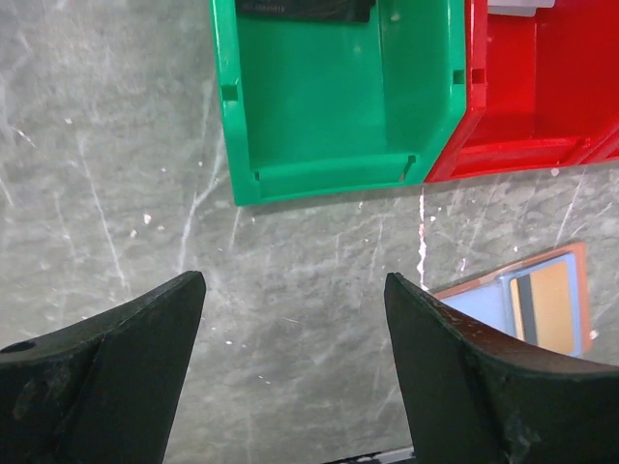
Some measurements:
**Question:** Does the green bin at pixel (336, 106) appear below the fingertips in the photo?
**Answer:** No

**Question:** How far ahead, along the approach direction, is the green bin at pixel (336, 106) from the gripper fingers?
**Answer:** 0.146 m

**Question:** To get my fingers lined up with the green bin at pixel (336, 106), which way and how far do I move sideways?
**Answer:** Right by 0.015 m

